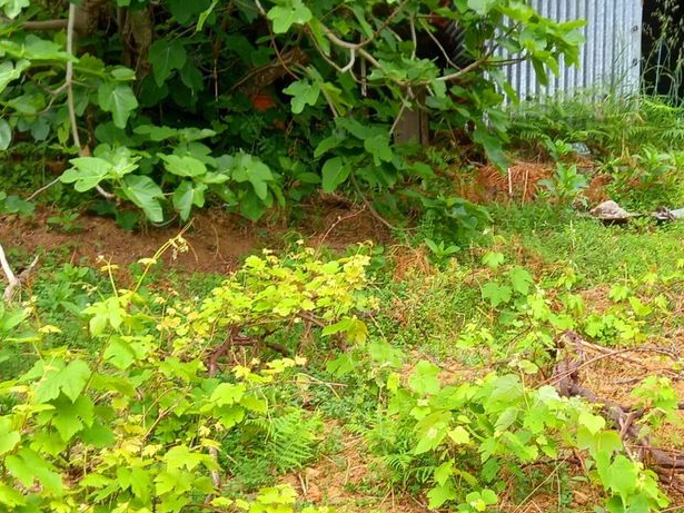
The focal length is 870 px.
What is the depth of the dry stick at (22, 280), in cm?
413.7
